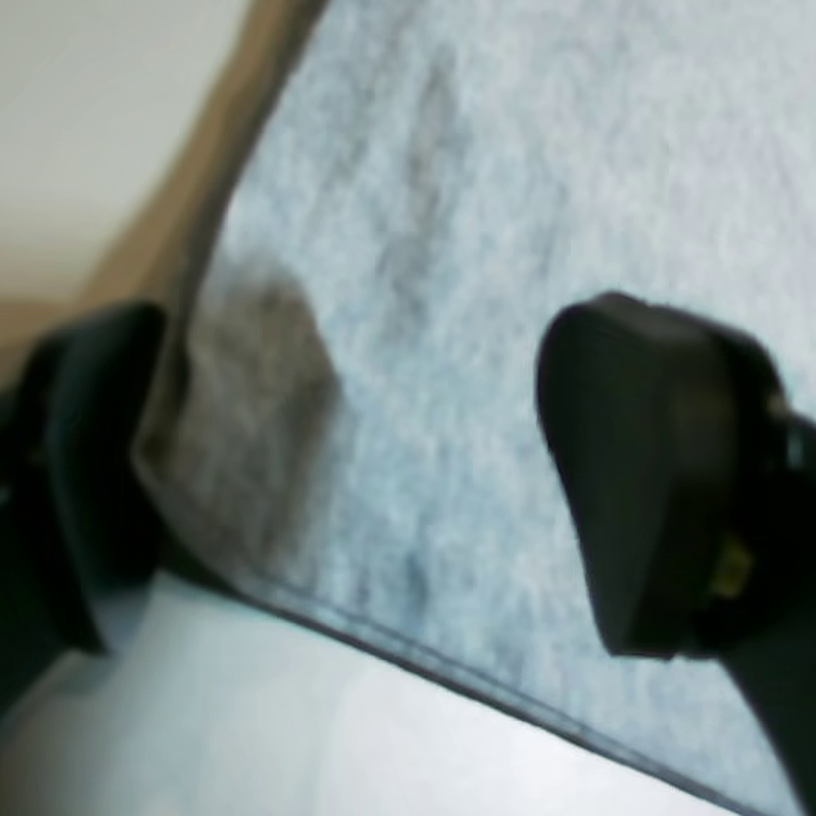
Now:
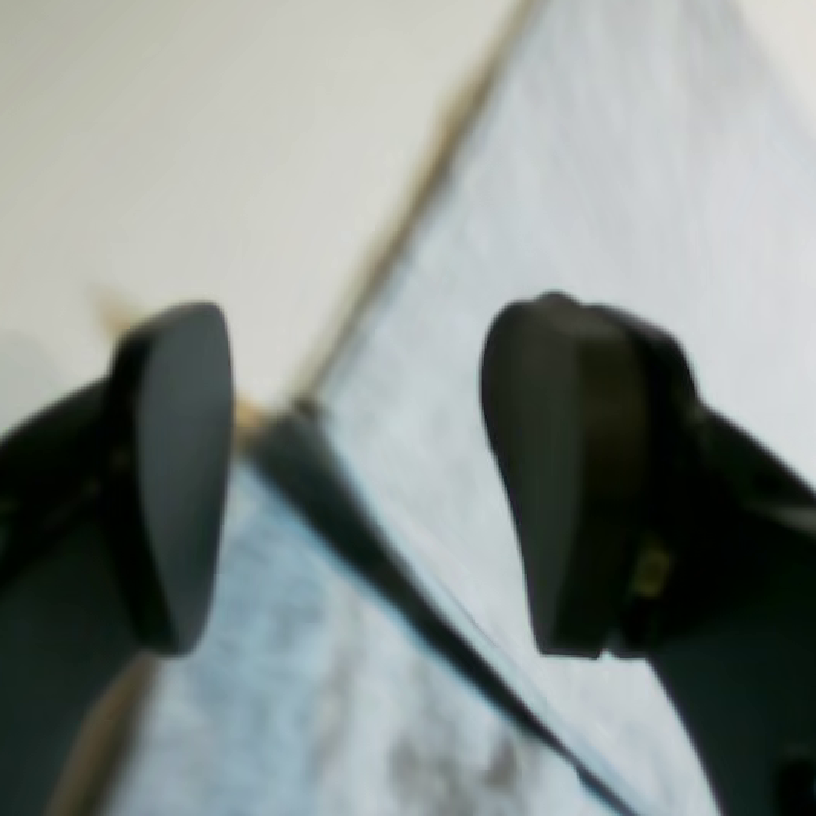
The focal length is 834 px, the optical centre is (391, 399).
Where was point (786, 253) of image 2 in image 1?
out of view
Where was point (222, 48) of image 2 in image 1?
out of view
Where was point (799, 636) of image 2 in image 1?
on the gripper
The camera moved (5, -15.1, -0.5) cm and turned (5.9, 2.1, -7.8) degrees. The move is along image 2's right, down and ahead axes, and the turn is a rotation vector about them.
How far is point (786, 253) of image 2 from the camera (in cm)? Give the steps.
Match in image 1: out of view, so can't triangulate
Estimated depth ≈ 32.1 cm
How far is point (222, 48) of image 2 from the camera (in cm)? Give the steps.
Match in image 1: out of view, so can't triangulate
Estimated depth ≈ 21.2 cm
